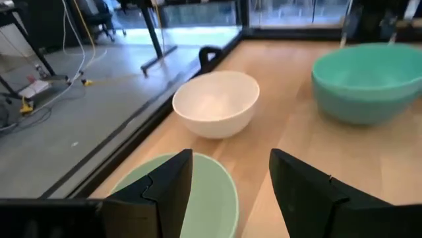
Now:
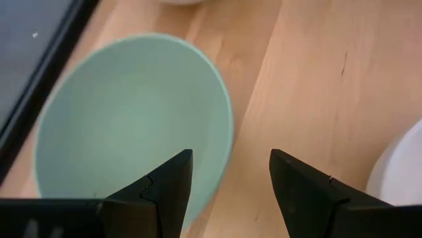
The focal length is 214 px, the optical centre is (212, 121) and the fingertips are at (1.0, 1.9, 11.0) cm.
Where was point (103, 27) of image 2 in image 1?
[151, 147]
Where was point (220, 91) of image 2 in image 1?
[231, 188]
